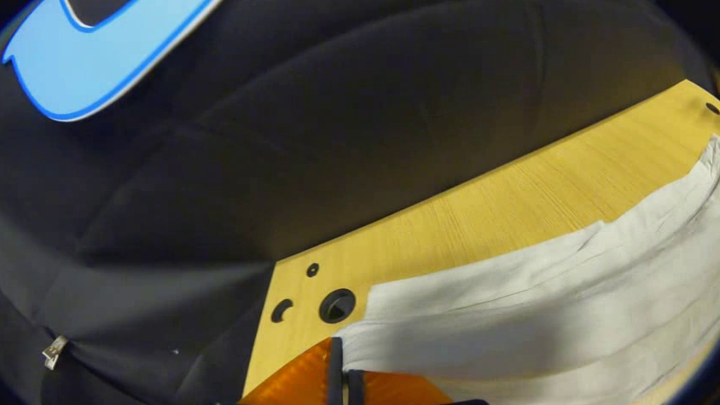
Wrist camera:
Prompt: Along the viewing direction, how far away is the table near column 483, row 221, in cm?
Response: 29.4cm.

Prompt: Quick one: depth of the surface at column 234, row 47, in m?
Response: 0.154m.

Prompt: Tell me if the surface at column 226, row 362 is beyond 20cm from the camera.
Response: Yep.

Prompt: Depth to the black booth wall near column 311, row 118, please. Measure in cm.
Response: 21.9cm.

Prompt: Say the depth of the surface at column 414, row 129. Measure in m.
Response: 0.245m.

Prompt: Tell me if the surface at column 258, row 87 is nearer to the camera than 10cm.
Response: Nope.

